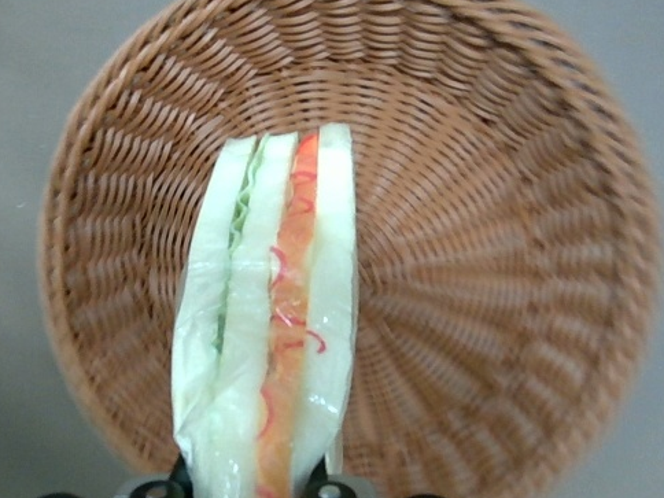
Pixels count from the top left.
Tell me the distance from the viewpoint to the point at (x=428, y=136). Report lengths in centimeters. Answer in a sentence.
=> The range from the camera to the point at (x=428, y=136) is 27.8 centimetres.
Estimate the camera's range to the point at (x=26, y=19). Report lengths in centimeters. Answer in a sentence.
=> In camera coordinates, the point at (x=26, y=19) has a depth of 29.2 centimetres.
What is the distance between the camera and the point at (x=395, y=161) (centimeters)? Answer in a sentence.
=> The estimated depth of the point at (x=395, y=161) from the camera is 28.0 centimetres.
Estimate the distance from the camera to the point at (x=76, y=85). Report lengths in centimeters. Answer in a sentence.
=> Seen from the camera, the point at (x=76, y=85) lies at a depth of 29.6 centimetres.
